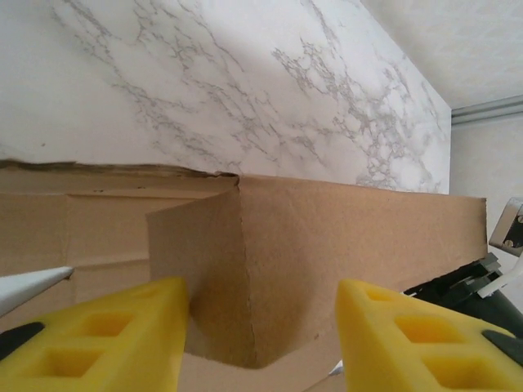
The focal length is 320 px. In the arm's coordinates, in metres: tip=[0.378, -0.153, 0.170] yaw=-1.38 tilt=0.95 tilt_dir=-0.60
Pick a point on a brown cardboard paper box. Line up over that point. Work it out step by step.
Brown cardboard paper box: at (262, 248)
Where the gripper would land: (263, 294)
Error right in the image ≈ -0.004 m
Error up in the image ≈ 0.014 m
Image right, in the arm's axes = (cos(yaw), sin(yaw)) = (cos(-1.38), sin(-1.38)) = (0.190, -0.982)
Image up, in the arm's axes = (-sin(yaw), cos(yaw)) = (0.982, 0.190)
Move = error right * image right + error up * image up = -0.004 * (0.190, -0.982) + 0.014 * (0.982, 0.190) = (0.013, 0.007) m
Goal = tip + move = (0.378, -0.153) + (0.013, 0.007) = (0.391, -0.146) m
Distance to move = sqrt(0.013^2 + 0.007^2) = 0.015 m
Lined up to begin with (within 0.02 m)? 0.015 < 0.02, so yes
